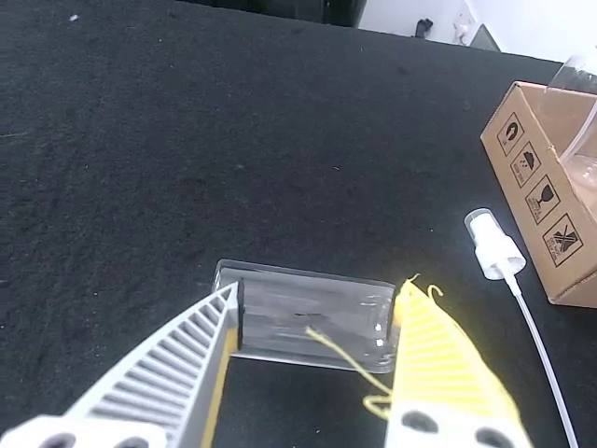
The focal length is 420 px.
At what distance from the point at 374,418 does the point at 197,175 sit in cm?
17.0

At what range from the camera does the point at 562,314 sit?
0.25 metres

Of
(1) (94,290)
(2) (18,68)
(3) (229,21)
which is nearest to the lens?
(1) (94,290)

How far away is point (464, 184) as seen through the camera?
12.17 inches

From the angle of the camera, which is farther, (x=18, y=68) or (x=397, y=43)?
(x=397, y=43)

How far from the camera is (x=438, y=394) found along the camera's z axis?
8.6cm

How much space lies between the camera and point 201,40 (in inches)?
14.29

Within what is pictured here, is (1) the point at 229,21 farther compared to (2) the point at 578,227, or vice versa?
(1) the point at 229,21

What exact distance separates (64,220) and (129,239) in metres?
0.04

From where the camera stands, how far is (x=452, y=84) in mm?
392

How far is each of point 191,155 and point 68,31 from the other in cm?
16.7

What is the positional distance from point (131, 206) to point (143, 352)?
0.542 ft

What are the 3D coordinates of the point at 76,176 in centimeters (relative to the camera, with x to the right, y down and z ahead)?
(-12.3, -2.5, 25.0)

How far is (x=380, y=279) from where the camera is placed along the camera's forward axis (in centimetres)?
24.4

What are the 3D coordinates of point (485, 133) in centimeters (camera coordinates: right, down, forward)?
(16.0, -6.9, 34.1)

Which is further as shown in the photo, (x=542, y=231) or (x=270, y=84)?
(x=270, y=84)

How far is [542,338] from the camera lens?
238mm

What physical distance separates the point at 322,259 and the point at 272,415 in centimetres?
8.9

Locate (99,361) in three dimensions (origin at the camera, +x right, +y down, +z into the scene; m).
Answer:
(-0.084, 0.064, 0.191)

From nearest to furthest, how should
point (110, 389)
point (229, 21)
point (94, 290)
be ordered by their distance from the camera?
1. point (110, 389)
2. point (94, 290)
3. point (229, 21)

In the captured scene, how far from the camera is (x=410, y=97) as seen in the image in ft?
1.21

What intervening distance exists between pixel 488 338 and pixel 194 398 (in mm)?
199

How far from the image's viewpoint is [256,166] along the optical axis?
282 mm
